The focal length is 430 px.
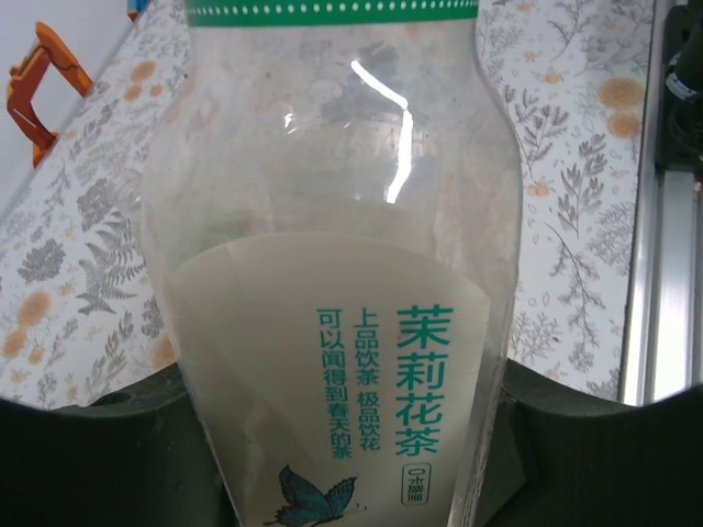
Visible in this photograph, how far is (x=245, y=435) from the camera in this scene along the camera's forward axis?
0.072 m

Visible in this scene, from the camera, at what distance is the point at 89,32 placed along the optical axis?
0.652 metres

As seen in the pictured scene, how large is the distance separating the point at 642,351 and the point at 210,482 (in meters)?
0.350

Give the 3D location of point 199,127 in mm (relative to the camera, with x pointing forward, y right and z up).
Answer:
(61, -21, 19)

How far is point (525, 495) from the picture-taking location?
66 mm

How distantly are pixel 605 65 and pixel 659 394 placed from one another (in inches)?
12.92

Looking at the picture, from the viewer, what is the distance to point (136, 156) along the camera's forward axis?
21.42 inches

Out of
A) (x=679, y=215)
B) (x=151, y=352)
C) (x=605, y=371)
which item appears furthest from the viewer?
(x=151, y=352)

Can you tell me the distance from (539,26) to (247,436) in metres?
0.556

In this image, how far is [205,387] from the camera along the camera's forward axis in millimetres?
69

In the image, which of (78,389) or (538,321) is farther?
(78,389)

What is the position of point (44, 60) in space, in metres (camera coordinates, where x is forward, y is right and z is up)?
(0.600, -0.427, 0.287)

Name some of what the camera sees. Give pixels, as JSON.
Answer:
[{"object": "clear bottle", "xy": [330, 220]}]

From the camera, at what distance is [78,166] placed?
0.563m

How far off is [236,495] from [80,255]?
50.6 centimetres

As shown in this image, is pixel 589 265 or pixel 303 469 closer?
pixel 303 469

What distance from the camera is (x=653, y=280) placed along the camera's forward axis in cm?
34.3

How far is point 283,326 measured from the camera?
0.188ft
